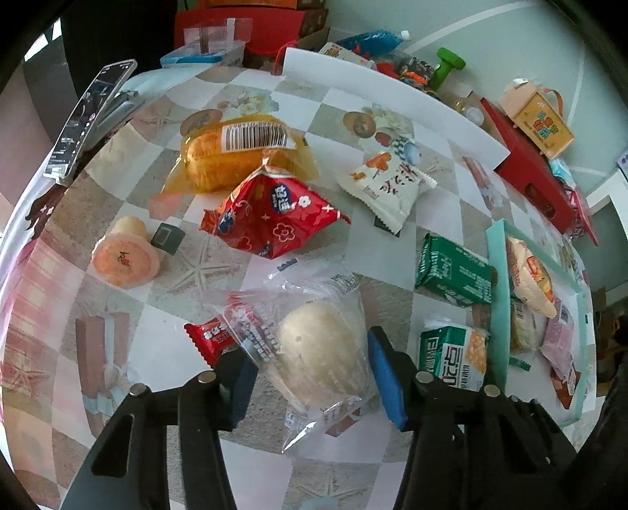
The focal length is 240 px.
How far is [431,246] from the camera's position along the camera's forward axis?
16.7 cm

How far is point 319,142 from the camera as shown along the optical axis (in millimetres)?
206

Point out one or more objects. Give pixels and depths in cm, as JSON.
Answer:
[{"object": "round pale bun", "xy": [322, 353], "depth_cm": 10.1}]

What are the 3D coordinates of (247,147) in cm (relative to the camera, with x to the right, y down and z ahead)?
(-4.3, -7.9, 13.8)

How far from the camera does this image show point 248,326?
0.349 ft

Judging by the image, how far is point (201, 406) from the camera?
0.061 m

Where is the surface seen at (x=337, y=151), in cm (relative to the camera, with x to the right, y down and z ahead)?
(2.3, -11.1, 20.5)

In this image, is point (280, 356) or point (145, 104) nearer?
point (280, 356)

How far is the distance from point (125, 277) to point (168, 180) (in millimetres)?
70

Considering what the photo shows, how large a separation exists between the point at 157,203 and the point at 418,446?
0.205 metres

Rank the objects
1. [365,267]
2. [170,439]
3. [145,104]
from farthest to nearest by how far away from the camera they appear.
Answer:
[145,104] → [365,267] → [170,439]

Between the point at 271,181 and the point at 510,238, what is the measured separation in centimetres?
25.1

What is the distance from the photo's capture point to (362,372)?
105 mm

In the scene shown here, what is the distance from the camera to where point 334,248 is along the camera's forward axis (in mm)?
168

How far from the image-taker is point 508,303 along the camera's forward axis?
0.157 meters

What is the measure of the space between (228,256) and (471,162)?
333 mm

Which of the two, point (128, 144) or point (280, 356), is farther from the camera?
point (128, 144)

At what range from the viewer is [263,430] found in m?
0.118
